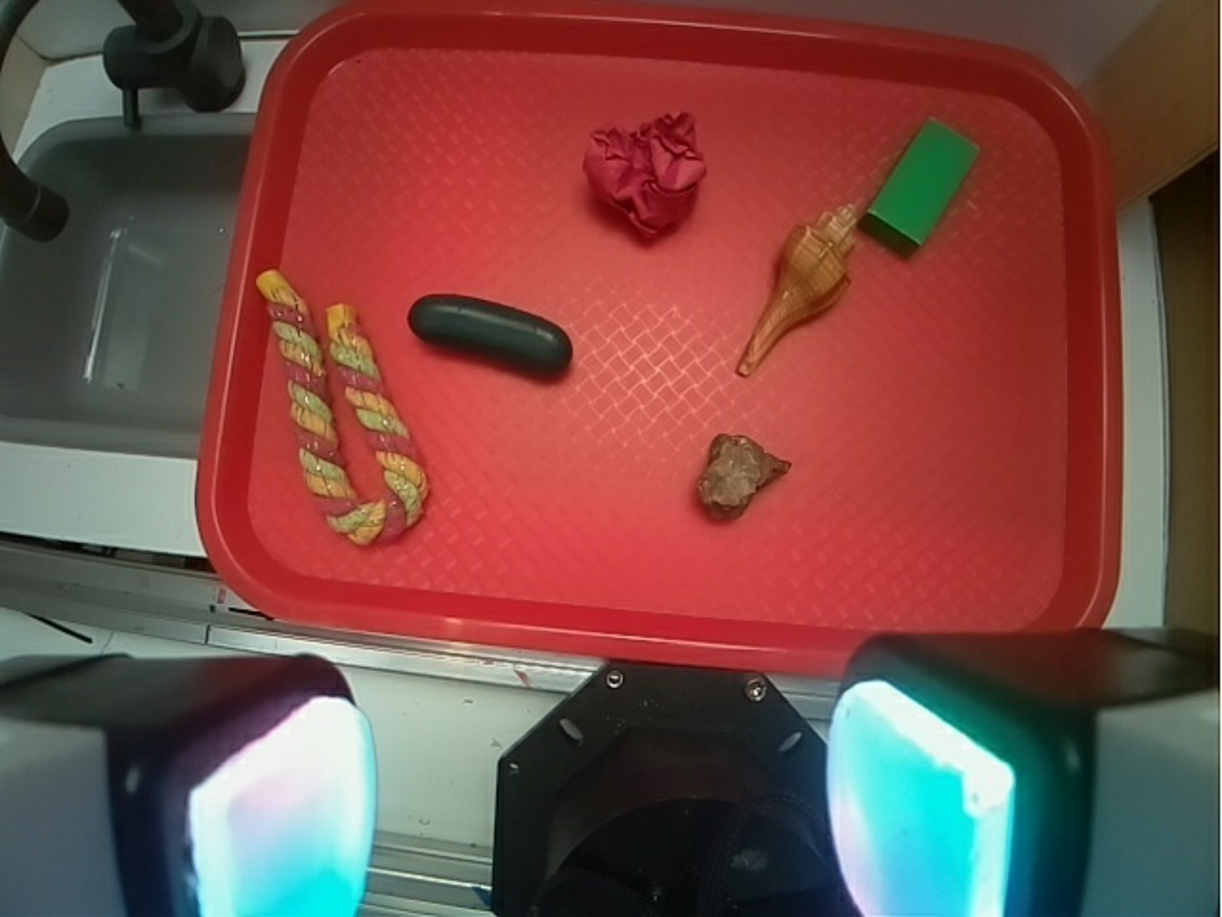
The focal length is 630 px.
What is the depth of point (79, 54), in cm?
32.5
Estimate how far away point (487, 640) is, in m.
0.267
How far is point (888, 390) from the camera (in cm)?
27.8
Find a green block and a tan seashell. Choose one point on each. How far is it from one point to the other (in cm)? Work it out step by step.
Green block: pixel (919, 184), depth: about 27.5 cm
Tan seashell: pixel (802, 285), depth: about 26.5 cm
Gap in the image plane: about 7.8 cm
Depth gap = 27.5 - 26.5 = 1.0 cm
Total distance = sqrt(gap in the image plane^2 + depth gap^2) = sqrt(7.8^2 + 1.0^2) = 7.9 cm
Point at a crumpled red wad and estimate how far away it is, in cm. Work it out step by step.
Position in the image: (648, 172)
Edge pixels: (595, 191), (705, 167)
Size in pixels = sqrt((705 - 595)^2 + (191 - 167)^2) = 113 px
Real size: about 4.7 cm
Distance from the camera = focal length * real size / size in pixels = 630 * 4.7 / 113 = 26.2 cm
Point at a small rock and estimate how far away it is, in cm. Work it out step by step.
Position in the image: (737, 476)
Edge pixels: (699, 502), (761, 445)
Size in pixels = sqrt((761 - 699)^2 + (502 - 445)^2) = 84 px
Real size: about 3.4 cm
Distance from the camera = focal length * real size / size in pixels = 630 * 3.4 / 84 = 25.5 cm
